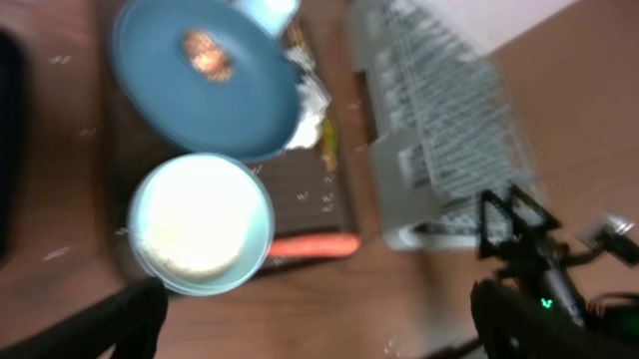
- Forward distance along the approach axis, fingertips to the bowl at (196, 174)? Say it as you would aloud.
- One hundred ninety-eight millimetres.
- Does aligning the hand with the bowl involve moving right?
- No.
